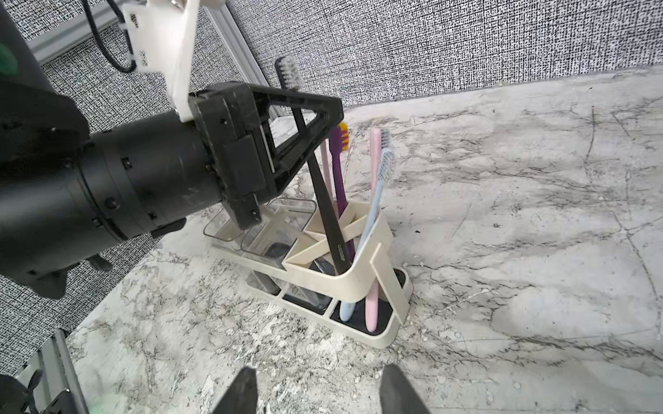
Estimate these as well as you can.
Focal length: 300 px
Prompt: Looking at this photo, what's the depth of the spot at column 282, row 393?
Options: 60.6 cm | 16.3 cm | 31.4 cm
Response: 31.4 cm

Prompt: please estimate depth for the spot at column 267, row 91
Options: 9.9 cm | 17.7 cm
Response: 17.7 cm

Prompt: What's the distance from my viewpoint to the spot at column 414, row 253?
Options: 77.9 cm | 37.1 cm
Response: 37.1 cm

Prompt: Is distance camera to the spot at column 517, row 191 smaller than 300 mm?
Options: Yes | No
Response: No

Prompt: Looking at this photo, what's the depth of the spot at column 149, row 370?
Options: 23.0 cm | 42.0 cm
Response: 42.0 cm

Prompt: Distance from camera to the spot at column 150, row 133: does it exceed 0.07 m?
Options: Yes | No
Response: Yes

